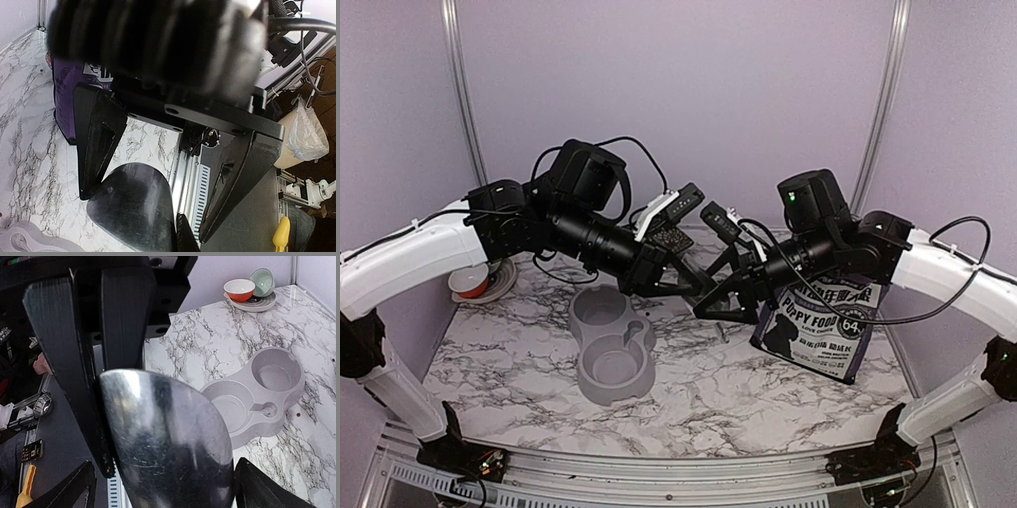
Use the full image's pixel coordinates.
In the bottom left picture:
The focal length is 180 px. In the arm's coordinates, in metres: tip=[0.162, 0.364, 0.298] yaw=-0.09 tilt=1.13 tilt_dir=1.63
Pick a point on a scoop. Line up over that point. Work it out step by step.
Scoop: pixel (168, 439)
Going straight down, the gripper lands at: (165, 472)
Error right in the image ≈ 0.016 m
Error up in the image ≈ 0.003 m
Image right, in the arm's axes = (cos(yaw), sin(yaw)) = (cos(-0.09), sin(-0.09)) = (0.996, -0.090)
Image up, in the arm's axes = (-sin(yaw), cos(yaw)) = (0.090, 0.996)
Move = error right * image right + error up * image up = 0.016 * (0.996, -0.090) + 0.003 * (0.090, 0.996) = (0.016, 0.002) m
New position = tip + move = (0.162, 0.364) + (0.016, 0.002) = (0.178, 0.366) m
Distance to move = sqrt(0.016^2 + 0.002^2) = 0.016 m
Already lined up (within 0.02 m)? 0.016 < 0.02, so yes
